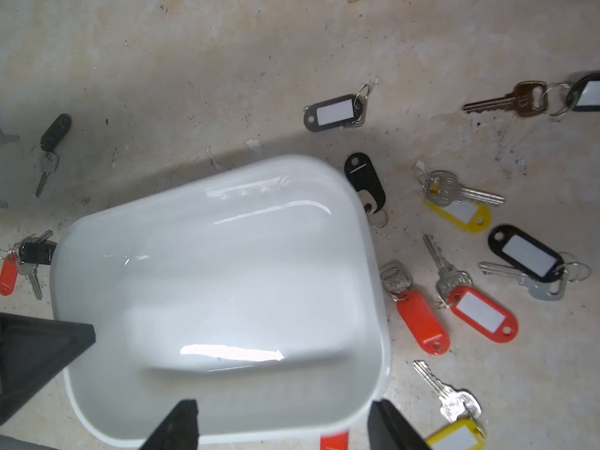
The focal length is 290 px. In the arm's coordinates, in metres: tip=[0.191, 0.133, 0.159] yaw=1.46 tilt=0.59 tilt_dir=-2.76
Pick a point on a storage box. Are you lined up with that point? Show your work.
Storage box: at (215, 289)
Spot straight below the gripper: (331, 328)
Error right in the picture ≈ -0.102 m
Error up in the picture ≈ 0.026 m
Picture right, in the arm's axes = (cos(yaw), sin(yaw)) = (cos(1.46), sin(1.46)) = (0.111, 0.994)
Picture up, in the arm's axes = (-sin(yaw), cos(yaw)) = (-0.994, 0.111)
Move = error right × picture right + error up × picture up = -0.102 × (0.111, 0.994) + 0.026 × (-0.994, 0.111) = (-0.037, -0.099) m
Goal = tip + move = (0.191, 0.133) + (-0.037, -0.099) = (0.154, 0.034) m
Length of the move = √((-0.037)² + (-0.099)²) = 0.106 m
Lined up (within 0.02 m)? 0.106 ≥ 0.02, so no
